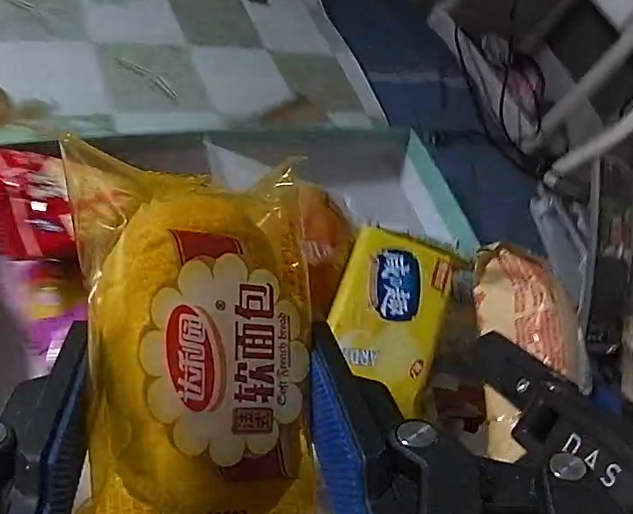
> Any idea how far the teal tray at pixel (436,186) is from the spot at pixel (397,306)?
Roughly 6.3 inches in a straight line.
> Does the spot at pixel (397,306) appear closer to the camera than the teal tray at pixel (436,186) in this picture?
Yep
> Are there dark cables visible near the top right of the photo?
Yes, dark cables can be seen there.
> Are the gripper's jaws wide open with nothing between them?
No, there is a packet between the jaws.
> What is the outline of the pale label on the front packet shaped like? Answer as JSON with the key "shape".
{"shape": "flower"}
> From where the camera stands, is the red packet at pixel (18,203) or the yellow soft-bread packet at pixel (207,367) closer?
It's the yellow soft-bread packet.
